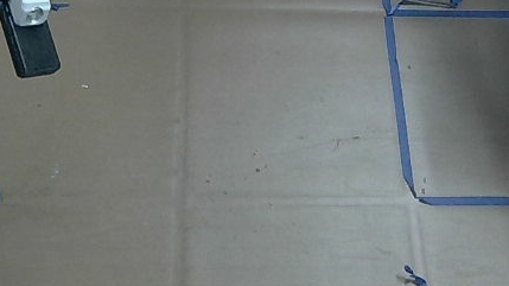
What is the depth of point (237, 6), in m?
0.979
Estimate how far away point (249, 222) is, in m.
0.846
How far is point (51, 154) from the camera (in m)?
0.869
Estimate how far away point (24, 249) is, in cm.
82.1
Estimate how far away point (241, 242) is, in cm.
83.6
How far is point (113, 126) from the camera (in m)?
0.893
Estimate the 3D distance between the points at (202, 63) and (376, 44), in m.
0.203
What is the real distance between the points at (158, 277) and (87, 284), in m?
0.069
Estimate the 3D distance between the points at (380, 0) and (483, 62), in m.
0.140
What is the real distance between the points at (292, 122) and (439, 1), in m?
0.244
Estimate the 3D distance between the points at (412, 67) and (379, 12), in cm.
8.2
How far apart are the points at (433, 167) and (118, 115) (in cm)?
34.4
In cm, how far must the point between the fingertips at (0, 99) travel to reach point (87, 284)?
40.4
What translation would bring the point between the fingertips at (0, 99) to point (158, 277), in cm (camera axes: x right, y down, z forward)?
4.6, 18.4, 36.3
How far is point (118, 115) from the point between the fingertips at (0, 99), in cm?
45.2
